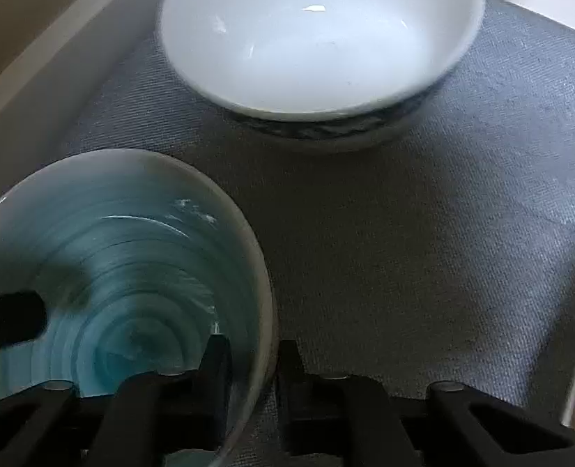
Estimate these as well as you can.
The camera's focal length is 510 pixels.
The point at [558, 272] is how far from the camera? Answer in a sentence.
The point at [558, 272] lies at roughly 0.175 m from the camera.
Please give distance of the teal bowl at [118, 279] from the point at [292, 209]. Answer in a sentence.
A straight line from the teal bowl at [118, 279] to the point at [292, 209] would be 0.072 m long.
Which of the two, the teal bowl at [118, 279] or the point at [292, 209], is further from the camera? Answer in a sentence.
Between the teal bowl at [118, 279] and the point at [292, 209], the one lying at greater depth is the point at [292, 209].
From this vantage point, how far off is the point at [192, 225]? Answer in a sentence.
Along the camera's viewing axis, the point at [192, 225] is 0.154 m out.
